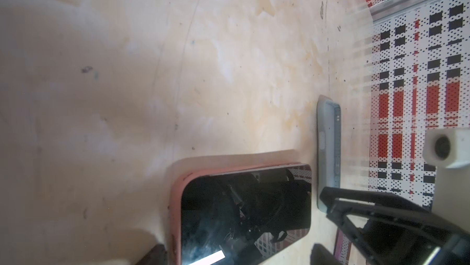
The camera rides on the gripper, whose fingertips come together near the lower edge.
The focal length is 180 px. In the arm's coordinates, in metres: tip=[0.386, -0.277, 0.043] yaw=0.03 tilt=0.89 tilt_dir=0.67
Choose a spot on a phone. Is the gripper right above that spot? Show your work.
Phone: at (243, 222)
Going straight down, the gripper lands at: (212, 244)
Gap right in the picture ≈ 0.026 m
Gap up in the picture ≈ 0.006 m
Picture right, in the arm's axes = (cos(yaw), sin(yaw)) = (cos(0.03), sin(0.03)) = (1.000, 0.030)
Picture up, in the arm's axes = (-sin(yaw), cos(yaw)) = (-0.030, 1.000)
Move = gap right × picture right + gap up × picture up = 0.026 × (1.000, 0.030) + 0.006 × (-0.030, 1.000) = (0.026, 0.007) m
New position = tip + move = (0.386, -0.277) + (0.026, 0.007) = (0.412, -0.270) m
Length of the move = √(0.026² + 0.007²) = 0.027 m
Lined up (within 0.02 m)? 0.027 ≥ 0.02, so no
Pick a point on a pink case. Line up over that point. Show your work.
Pink case: at (175, 216)
Going straight down, the gripper lands at: (212, 244)
Gap right in the picture ≈ -0.022 m
Gap up in the picture ≈ 0.019 m
Picture right, in the arm's axes = (cos(yaw), sin(yaw)) = (cos(0.03), sin(0.03)) = (1.000, 0.030)
Picture up, in the arm's axes = (-sin(yaw), cos(yaw)) = (-0.030, 1.000)
Move = gap right × picture right + gap up × picture up = -0.022 × (1.000, 0.030) + 0.019 × (-0.030, 1.000) = (-0.023, 0.018) m
New position = tip + move = (0.386, -0.277) + (-0.023, 0.018) = (0.363, -0.259) m
Length of the move = √((-0.023)² + 0.018²) = 0.029 m
Lined up to begin with (within 0.02 m)? 0.029 ≥ 0.02, so no
